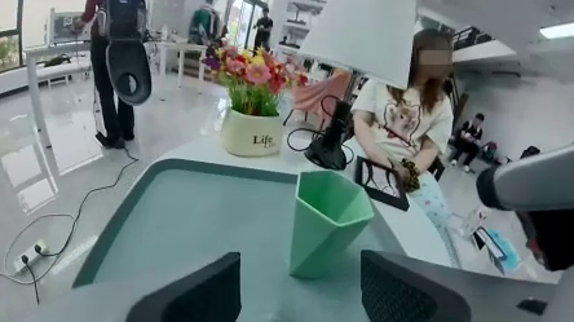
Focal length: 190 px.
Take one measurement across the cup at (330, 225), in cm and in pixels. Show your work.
Real size ≈ 5.1 cm
Endpoints: (294, 222), (362, 229)
Apparent size = √((362 − 294)² + (229 − 222)²) = 68 px
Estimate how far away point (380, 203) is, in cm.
33.7
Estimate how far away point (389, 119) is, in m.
0.816
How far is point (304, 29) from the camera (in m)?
2.983
